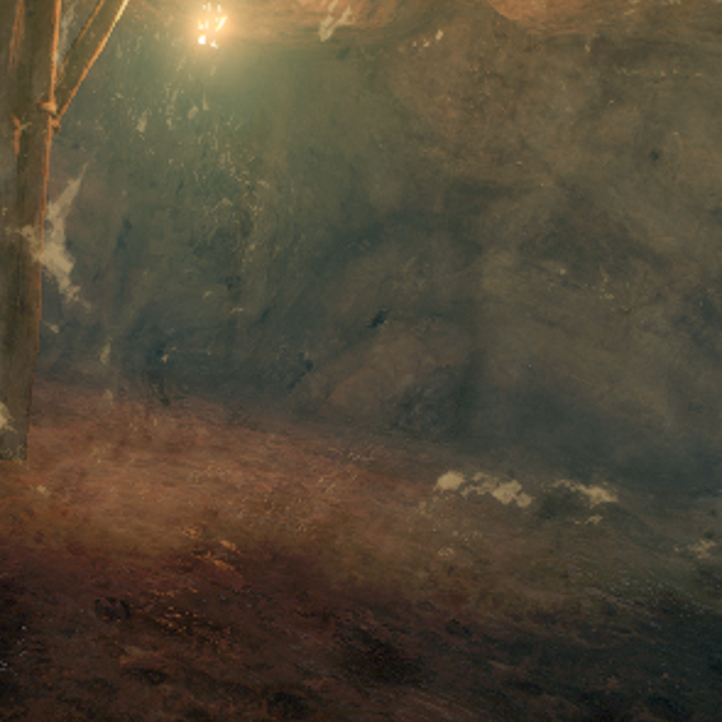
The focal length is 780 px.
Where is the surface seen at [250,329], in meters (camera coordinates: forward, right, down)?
(11.81, -1.71, -0.44)

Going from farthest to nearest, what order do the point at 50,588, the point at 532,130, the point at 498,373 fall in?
1. the point at 498,373
2. the point at 532,130
3. the point at 50,588

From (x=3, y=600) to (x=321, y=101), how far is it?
9523 mm

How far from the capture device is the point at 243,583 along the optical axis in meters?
4.97

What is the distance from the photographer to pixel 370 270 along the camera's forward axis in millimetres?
12231

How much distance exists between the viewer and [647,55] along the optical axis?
9995mm

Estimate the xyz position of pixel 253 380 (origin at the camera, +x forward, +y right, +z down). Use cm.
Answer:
(1182, -168, 33)

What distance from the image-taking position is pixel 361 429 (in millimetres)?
9976

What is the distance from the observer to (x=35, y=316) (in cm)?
629

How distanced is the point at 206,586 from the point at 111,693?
52.9 inches

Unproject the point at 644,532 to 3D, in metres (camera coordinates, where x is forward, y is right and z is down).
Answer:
(7.75, 2.53, 1.63)

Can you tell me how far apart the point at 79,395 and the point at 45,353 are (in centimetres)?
221

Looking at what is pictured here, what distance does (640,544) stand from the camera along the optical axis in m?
7.34

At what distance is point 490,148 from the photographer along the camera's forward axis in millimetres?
10377

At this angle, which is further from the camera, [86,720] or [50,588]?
[50,588]

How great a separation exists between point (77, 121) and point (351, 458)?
983cm

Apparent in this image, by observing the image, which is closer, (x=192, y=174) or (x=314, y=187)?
(x=314, y=187)

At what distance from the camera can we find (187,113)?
13960mm

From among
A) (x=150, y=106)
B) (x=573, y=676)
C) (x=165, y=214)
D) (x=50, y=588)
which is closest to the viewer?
(x=50, y=588)

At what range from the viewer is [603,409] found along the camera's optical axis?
1121 centimetres

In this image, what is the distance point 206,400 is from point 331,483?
3.10m

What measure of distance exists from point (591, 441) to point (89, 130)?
1032cm

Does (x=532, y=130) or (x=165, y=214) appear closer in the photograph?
(x=532, y=130)
